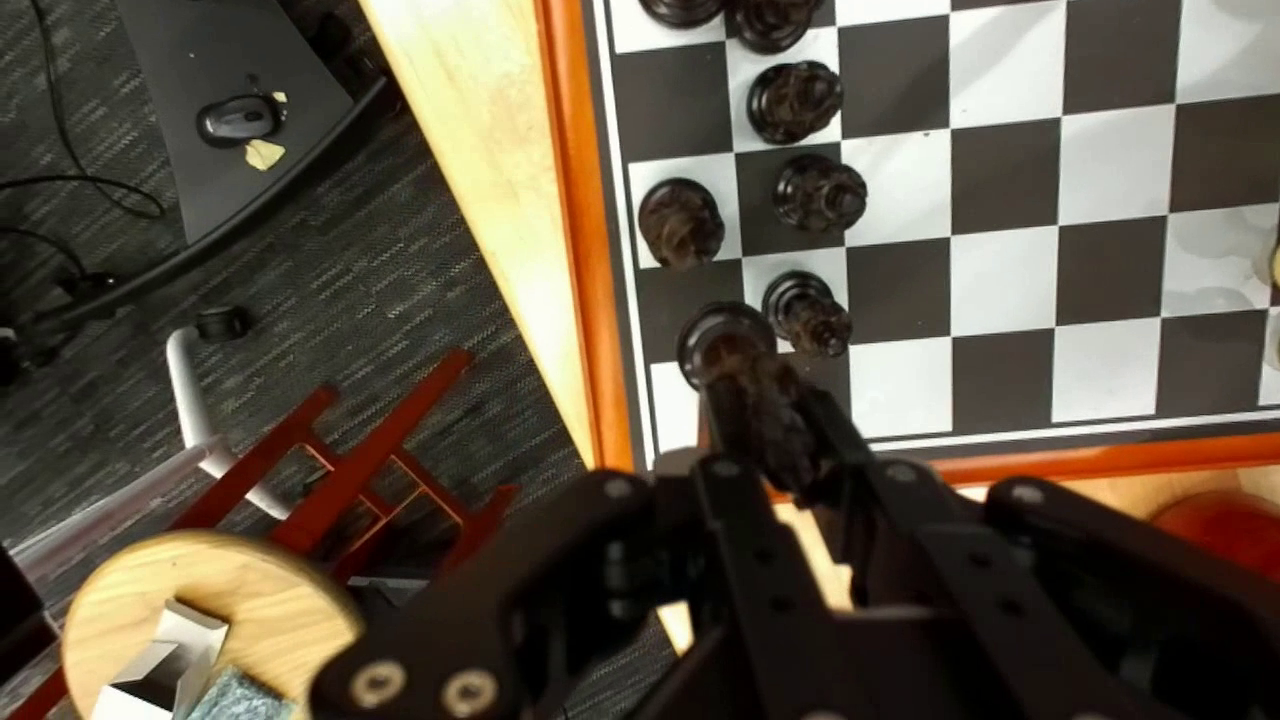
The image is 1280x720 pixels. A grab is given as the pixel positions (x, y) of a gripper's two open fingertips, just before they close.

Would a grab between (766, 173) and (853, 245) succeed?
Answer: Yes

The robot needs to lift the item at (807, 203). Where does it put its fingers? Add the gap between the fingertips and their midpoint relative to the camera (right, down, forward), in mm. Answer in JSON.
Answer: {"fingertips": [[814, 244], [828, 146]], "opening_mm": 32, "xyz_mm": [60, -55, 245]}

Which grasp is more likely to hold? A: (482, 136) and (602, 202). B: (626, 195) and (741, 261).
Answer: B

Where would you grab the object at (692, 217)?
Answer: [[614, 242], [751, 219]]

